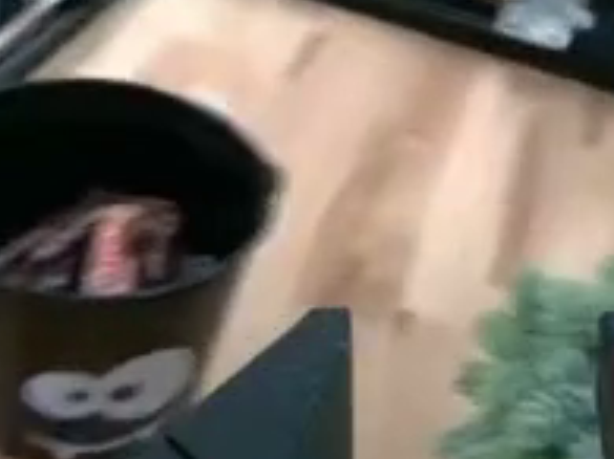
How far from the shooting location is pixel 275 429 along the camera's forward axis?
78mm

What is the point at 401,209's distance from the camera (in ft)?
2.058

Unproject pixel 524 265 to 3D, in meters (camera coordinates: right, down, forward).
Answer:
(0.130, 0.021, 0.603)

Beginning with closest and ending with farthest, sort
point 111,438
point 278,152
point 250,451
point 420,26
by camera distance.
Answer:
point 250,451
point 111,438
point 278,152
point 420,26

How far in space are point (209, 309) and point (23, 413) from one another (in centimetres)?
8.5

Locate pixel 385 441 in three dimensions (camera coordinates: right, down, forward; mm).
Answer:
(38, 99, 484)

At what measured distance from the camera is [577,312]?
0.385 m

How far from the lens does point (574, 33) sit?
0.820m

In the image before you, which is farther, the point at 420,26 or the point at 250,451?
the point at 420,26

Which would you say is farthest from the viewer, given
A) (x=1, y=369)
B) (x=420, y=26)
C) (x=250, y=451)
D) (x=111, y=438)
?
(x=420, y=26)

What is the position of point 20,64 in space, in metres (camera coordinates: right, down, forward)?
(-0.180, -0.106, 0.660)

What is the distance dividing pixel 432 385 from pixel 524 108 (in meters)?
0.302

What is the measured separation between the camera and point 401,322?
549 millimetres

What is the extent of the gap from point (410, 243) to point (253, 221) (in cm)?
18.9

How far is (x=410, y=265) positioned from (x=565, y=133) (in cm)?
21.3

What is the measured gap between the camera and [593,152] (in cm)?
71.7

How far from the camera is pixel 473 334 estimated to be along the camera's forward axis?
0.551 meters

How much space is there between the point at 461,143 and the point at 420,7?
0.582ft

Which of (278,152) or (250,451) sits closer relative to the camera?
(250,451)

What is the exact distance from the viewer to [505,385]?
0.385 m

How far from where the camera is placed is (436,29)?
32.15 inches

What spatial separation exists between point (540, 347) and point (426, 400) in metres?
0.129
